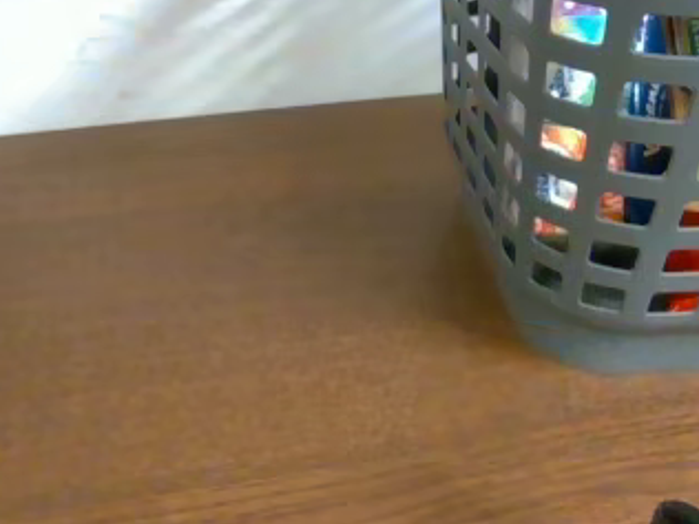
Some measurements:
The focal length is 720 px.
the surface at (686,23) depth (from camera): 24 centimeters
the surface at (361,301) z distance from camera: 40 centimeters
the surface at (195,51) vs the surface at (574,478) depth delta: 27 centimeters
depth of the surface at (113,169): 52 centimeters
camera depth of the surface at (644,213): 29 centimeters
